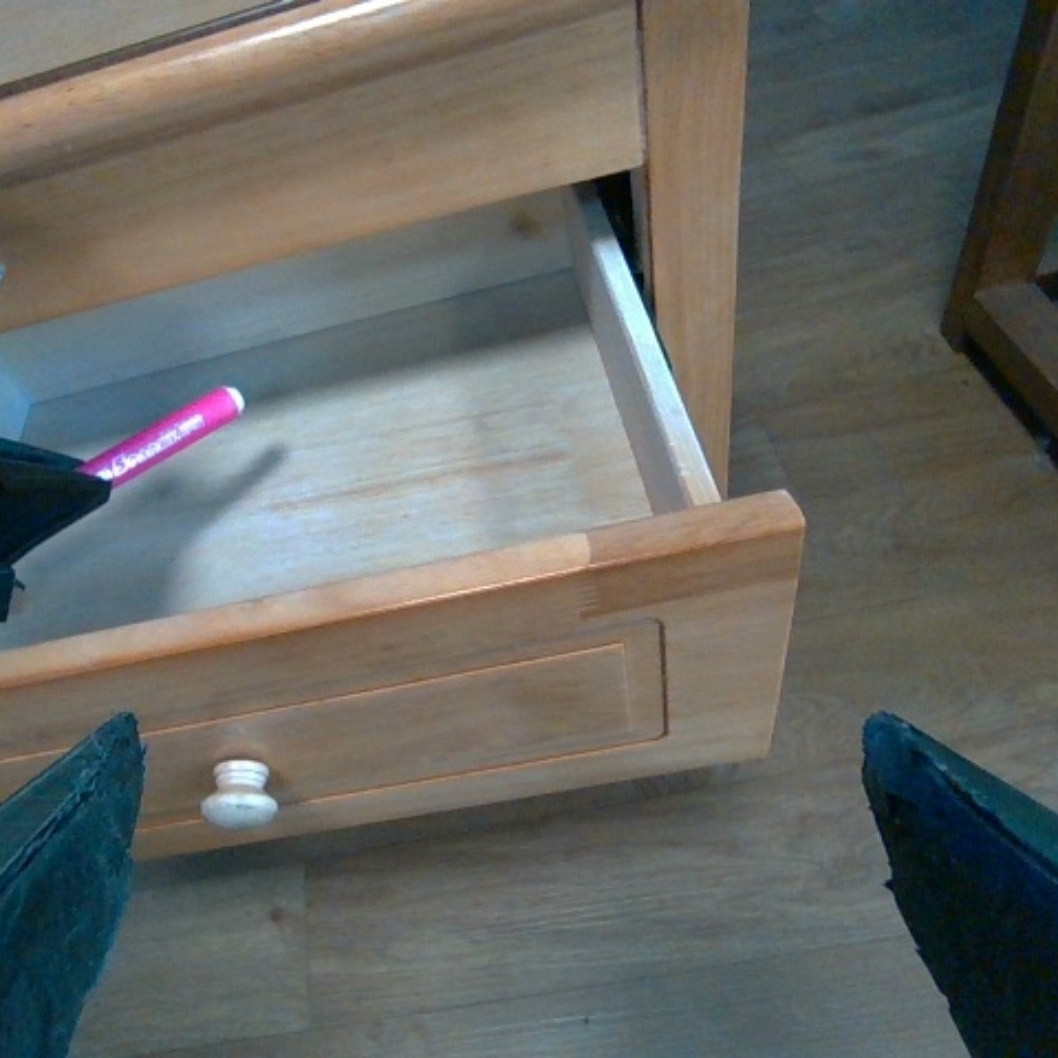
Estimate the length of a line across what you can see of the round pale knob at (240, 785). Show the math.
Physical span ≈ 2.3 cm
Edge pixels: (240, 759), (240, 829)
Span in the image = 829 - 759 = 70 px
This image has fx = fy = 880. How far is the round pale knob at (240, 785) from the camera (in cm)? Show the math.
Distance = focal length · physical span / span in the image = 880 · 2.3 / 70 = 28.9 cm
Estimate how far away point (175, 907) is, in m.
0.648
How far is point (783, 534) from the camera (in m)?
0.224
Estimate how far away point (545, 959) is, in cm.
56.5
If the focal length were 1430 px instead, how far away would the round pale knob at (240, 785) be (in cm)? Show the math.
Distance = focal length · physical span / span in the image = 1430 · 2.3 / 70 = 47.0 cm
